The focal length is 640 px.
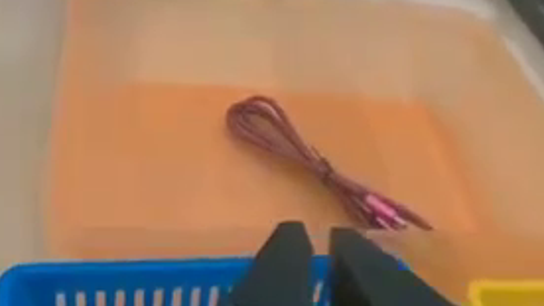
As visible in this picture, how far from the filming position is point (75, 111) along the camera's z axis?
36.6 centimetres

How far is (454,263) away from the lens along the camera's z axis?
0.271 m

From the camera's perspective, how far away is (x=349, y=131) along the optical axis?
0.403 metres

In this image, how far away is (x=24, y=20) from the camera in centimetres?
42.0

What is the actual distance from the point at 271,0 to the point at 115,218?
16.0 centimetres

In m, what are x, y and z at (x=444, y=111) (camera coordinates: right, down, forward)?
(0.115, -0.027, 0.426)

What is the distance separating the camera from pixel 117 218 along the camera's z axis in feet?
1.033

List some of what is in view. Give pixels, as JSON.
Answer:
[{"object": "thin red cable", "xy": [312, 166]}]

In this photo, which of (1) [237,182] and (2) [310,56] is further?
(2) [310,56]

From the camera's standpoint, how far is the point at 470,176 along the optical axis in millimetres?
390

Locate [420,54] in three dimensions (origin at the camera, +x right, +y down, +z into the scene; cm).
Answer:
(9.7, -6.4, 41.9)

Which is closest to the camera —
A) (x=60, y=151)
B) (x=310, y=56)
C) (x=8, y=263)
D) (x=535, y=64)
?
(x=8, y=263)

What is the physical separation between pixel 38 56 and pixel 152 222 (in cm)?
14.9

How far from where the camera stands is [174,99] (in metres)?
0.392

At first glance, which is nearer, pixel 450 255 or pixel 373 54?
pixel 450 255

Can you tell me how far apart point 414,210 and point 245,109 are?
0.116 m

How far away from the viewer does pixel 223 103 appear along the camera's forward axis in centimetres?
39.8

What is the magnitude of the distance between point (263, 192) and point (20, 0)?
225mm
